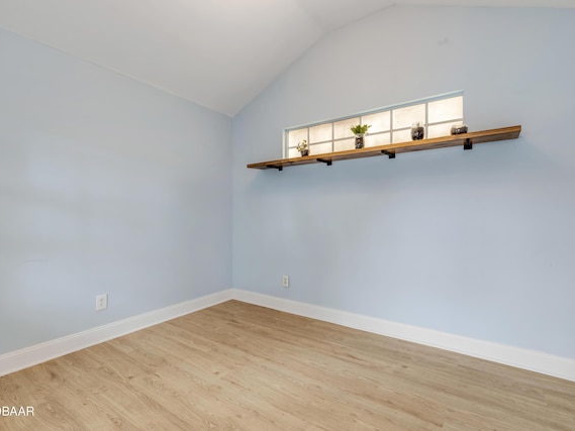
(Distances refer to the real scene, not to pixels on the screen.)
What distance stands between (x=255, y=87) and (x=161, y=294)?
2.57 m

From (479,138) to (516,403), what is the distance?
5.60 feet

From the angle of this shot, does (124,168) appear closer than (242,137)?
Yes

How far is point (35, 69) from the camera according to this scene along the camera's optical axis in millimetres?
2087

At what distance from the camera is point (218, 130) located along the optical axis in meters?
3.61

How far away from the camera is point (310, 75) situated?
3.17 metres

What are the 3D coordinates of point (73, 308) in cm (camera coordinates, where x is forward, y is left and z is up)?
(227, 174, -75)

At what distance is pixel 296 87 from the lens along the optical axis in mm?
3271

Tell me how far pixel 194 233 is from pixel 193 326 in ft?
3.35

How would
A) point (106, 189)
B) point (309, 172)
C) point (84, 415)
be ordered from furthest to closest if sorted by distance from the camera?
point (309, 172) > point (106, 189) > point (84, 415)

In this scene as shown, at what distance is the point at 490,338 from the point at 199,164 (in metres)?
3.20

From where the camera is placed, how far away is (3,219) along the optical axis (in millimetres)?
1930

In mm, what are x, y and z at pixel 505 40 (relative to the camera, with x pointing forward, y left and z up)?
(2203, -1604, 1289)

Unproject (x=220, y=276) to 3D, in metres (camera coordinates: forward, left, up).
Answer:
(3.64, 0.85, -0.77)

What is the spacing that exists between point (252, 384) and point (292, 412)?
37 cm

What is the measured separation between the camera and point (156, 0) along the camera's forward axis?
84.6 inches

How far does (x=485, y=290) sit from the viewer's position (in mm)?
2290

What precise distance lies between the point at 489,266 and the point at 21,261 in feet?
11.4

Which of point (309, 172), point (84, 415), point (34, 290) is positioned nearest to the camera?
point (84, 415)

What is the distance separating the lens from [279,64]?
10.6 feet

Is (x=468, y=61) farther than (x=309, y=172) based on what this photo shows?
No

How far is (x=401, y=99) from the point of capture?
2619 mm

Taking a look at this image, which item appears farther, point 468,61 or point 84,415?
point 468,61
